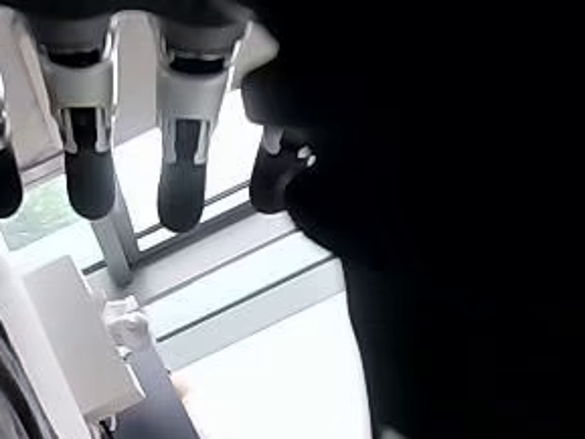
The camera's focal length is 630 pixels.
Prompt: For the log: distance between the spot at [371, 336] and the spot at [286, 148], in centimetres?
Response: Straight line: 10.3 centimeters.

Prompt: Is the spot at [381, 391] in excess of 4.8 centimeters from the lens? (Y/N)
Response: Y

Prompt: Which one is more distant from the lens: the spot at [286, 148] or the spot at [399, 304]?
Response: I think the spot at [286, 148].

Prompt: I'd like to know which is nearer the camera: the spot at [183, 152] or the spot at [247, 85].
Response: I'd say the spot at [247, 85].

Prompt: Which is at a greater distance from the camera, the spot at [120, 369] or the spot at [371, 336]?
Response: the spot at [120, 369]

